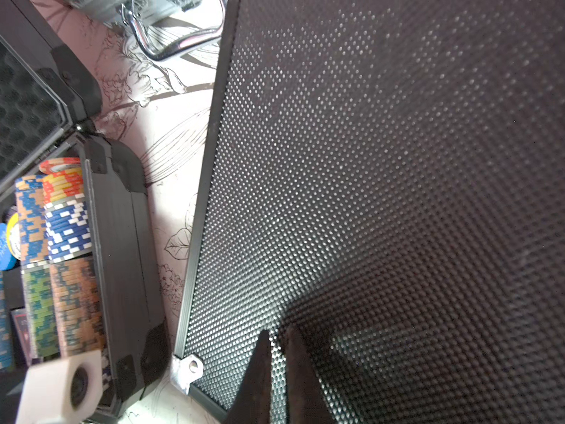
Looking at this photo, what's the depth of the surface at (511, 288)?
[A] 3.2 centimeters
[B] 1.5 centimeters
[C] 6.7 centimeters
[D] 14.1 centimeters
C
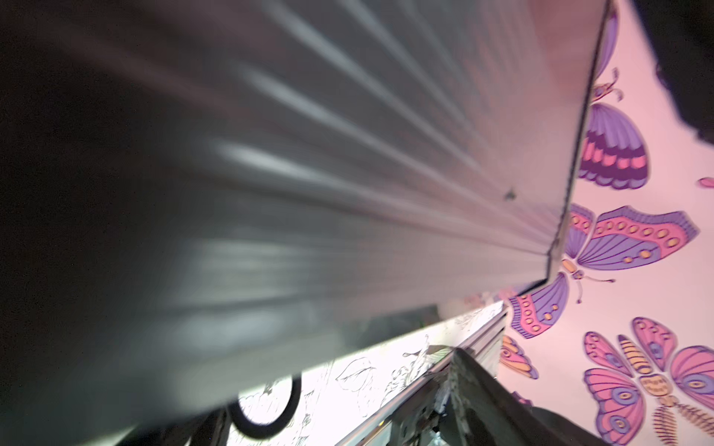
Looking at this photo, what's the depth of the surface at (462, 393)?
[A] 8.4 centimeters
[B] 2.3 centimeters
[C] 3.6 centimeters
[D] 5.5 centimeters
A
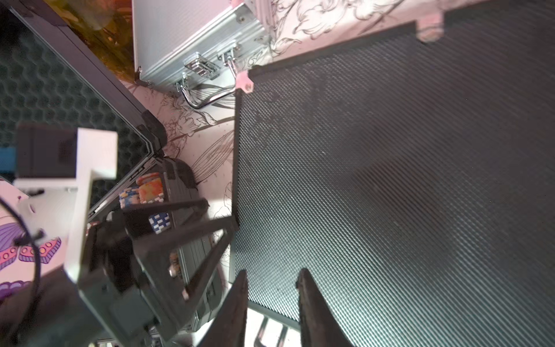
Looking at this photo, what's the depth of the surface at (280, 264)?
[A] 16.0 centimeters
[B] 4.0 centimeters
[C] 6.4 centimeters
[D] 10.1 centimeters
A
